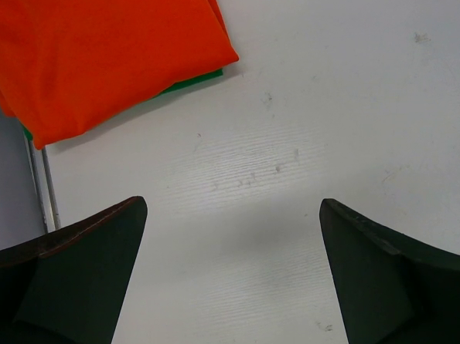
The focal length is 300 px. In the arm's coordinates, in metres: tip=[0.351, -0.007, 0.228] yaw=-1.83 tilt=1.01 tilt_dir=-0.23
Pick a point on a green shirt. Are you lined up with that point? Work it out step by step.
Green shirt: pixel (199, 80)
Spot straight below the gripper: (247, 206)
Gap right in the picture ≈ -0.058 m
Gap up in the picture ≈ 0.149 m
Picture right, in the arm's axes = (cos(yaw), sin(yaw)) = (cos(-1.83), sin(-1.83)) = (-0.256, -0.967)
Picture up, in the arm's axes = (-sin(yaw), cos(yaw)) = (0.967, -0.256)
Move = gap right × picture right + gap up × picture up = -0.058 × (-0.256, -0.967) + 0.149 × (0.967, -0.256) = (0.159, 0.018) m
Target = tip + move = (0.351, -0.007) + (0.159, 0.018) = (0.510, 0.011) m
Length of the move = √(0.159² + 0.018²) = 0.160 m
Lined up (within 0.02 m)? 0.160 ≥ 0.02, so no
